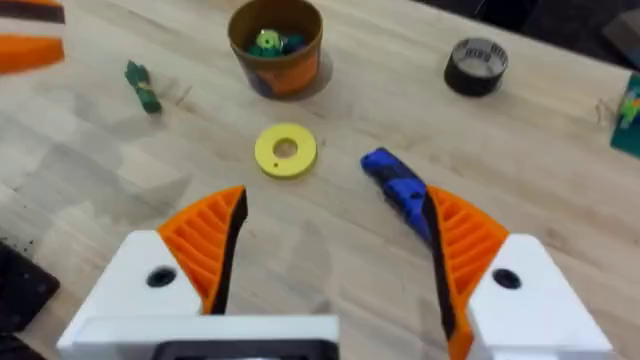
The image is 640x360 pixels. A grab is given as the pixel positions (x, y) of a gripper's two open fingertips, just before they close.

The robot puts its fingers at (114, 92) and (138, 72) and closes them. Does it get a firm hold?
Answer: No

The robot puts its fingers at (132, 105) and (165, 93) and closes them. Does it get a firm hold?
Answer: Yes

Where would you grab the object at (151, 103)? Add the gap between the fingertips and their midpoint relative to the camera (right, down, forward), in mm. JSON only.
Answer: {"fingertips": [[130, 95], [157, 84]], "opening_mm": 45, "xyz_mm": [-295, -139, 598]}

